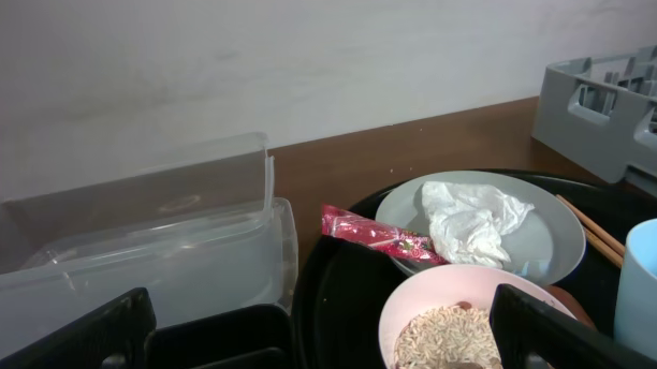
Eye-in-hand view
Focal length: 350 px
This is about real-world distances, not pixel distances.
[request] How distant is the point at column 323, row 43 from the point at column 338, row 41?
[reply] 25 mm
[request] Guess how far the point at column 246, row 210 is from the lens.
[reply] 451 mm
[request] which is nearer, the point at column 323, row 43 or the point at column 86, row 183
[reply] The point at column 86, row 183
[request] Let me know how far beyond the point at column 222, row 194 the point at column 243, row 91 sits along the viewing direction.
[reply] 133 mm
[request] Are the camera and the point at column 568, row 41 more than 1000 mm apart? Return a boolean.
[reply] False
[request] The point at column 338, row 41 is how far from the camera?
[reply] 563 mm
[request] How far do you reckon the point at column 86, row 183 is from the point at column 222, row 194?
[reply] 160 mm
